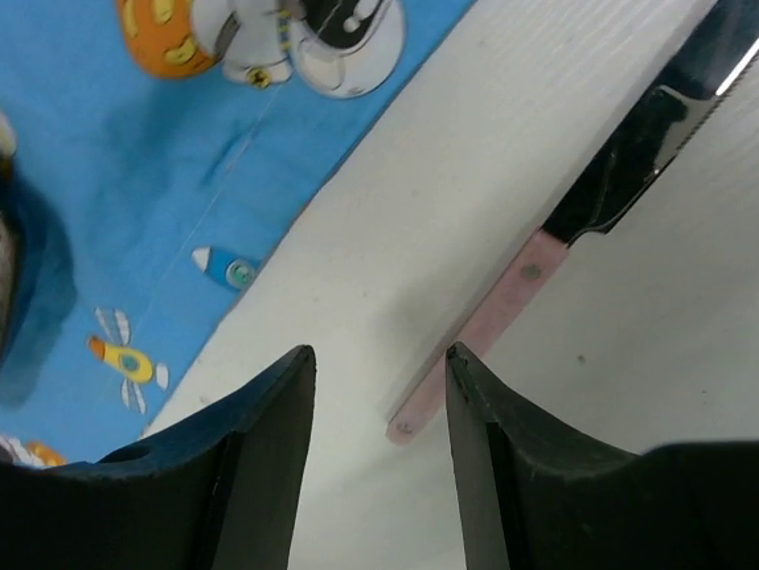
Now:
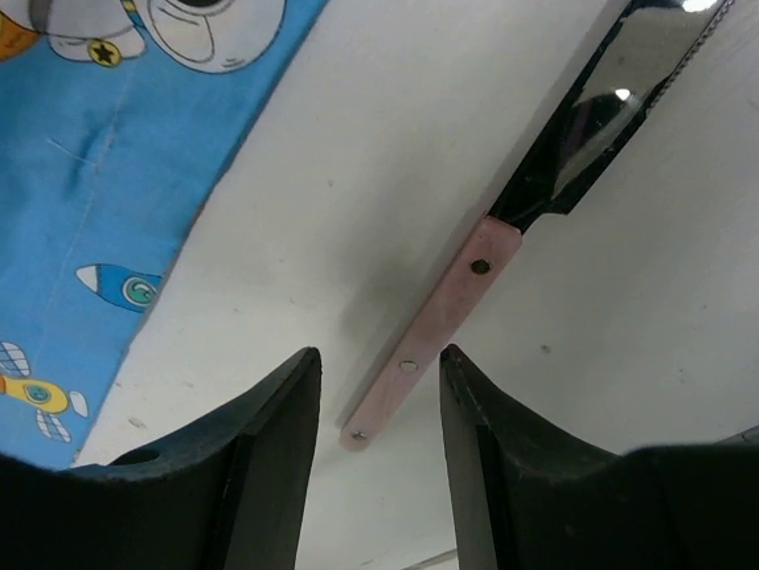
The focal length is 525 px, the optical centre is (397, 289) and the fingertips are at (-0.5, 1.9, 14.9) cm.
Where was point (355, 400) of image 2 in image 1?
[407, 392]
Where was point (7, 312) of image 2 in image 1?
[126, 283]
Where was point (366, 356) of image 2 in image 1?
[424, 349]
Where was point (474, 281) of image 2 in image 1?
[524, 286]
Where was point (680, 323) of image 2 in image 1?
[703, 344]
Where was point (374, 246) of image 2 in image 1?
[443, 250]
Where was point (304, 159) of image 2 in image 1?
[396, 172]
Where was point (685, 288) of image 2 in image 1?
[708, 312]
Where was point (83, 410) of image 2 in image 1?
[164, 383]
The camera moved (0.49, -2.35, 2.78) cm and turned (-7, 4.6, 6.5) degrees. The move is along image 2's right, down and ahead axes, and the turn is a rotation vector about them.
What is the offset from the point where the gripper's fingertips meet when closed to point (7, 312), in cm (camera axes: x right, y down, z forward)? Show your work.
Match in image 1: (126, 283)
Lens distortion: small
With the camera's turn undone = (126, 283) rotated by (7, -4.6, -6.5) degrees = (66, 252)
Shift in y = 252 - 312 = -60 px
Pixels from centre = 252 - 289 = -37 px
Depth = (focal length * move down - pixels from centre * move ahead) / shift = (525 * (-2.35) - (-37) * 2.78) / (-60) = (-1233.75 - (-102.86)) / (-60) = -1130.89 / (-60) = 18.8 cm
Right of the camera ~ -14.2 cm
Down from the camera ~ 0.8 cm
Offset = (right, down, depth) - fingertips = (-14.2, 0.8, 18.8) - (-0.5, 1.9, 14.9) = (-13.7, -1.1, 3.9) cm
Between the fingers? no
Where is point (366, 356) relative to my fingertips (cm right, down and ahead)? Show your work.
Match in image 1: (424, 349)
Lens distortion: small
With the camera's turn undone = (424, 349) rotated by (7, -4.6, -6.5) degrees = (385, 284)
Shift in y = 284 - 356 = -72 px
Pixels from centre = 284 - 289 = -5 px
Depth = (focal length * move down - pixels from centre * move ahead) / shift = (525 * (-2.35) - (-5) * 2.78) / (-72) = (-1233.75 - (-13.9)) / (-72) = -1219.85 / (-72) = 16.9 cm
Right of the camera = (x - centre x) * depth / focal length = (366 - 397) * 16.9 / 525 = -1.0 cm
Down from the camera = (y - centre y) * depth / focal length = (356 - 289) * 16.9 / 525 = 2.2 cm
Offset = (right, down, depth) - fingertips = (-1.0, 2.2, 16.9) - (-0.5, 1.9, 14.9) = (-0.5, 0.3, 2.0) cm
Between the fingers? maybe
